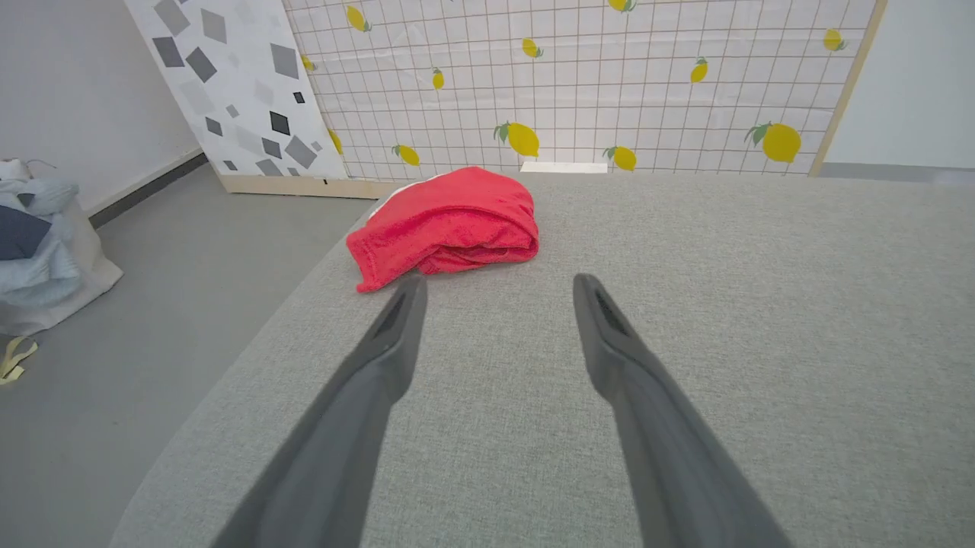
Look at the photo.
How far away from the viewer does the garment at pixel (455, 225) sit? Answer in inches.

The garment at pixel (455, 225) sits about 12.2 in away.

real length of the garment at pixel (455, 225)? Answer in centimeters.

Approximately 17.3 cm.

